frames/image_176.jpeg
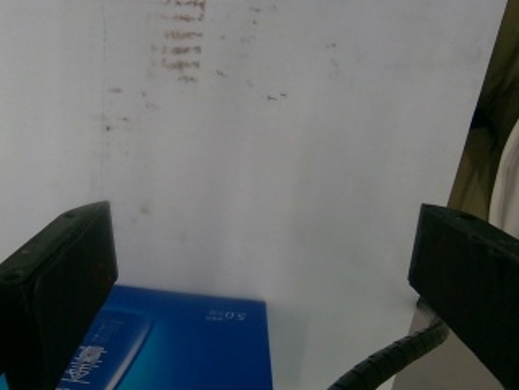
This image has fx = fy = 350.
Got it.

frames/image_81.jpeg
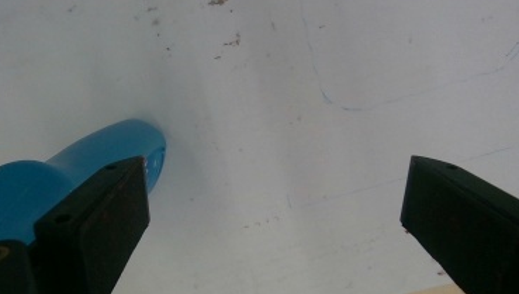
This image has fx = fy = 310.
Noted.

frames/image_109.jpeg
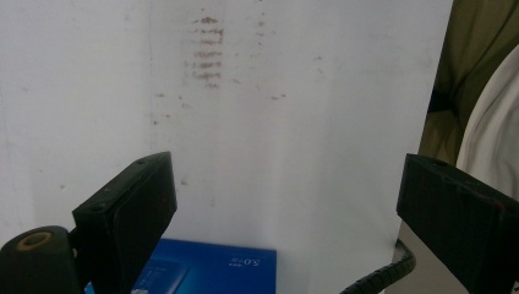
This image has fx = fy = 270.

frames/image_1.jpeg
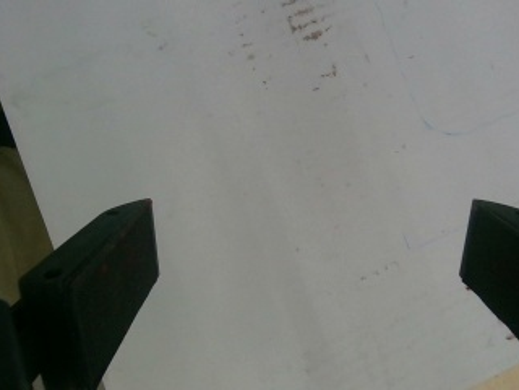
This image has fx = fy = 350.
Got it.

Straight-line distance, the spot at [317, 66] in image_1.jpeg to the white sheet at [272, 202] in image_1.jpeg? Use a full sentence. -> Going straight from the spot at [317, 66] in image_1.jpeg to the white sheet at [272, 202] in image_1.jpeg covers 11.5 cm.
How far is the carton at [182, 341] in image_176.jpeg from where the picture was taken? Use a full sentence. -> Looking through the camera, the carton at [182, 341] in image_176.jpeg is about 25.9 cm away.
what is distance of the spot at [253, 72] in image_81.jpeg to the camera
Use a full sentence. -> The estimated depth of the spot at [253, 72] in image_81.jpeg from the camera is 25.7 cm.
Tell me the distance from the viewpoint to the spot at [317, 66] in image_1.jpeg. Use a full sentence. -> From the look of it, the spot at [317, 66] in image_1.jpeg is 28.1 cm from the camera.
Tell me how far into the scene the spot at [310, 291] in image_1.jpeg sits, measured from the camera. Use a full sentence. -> The scene depth at the spot at [310, 291] in image_1.jpeg is 26.9 cm.
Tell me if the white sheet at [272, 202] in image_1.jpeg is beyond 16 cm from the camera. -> Yep.
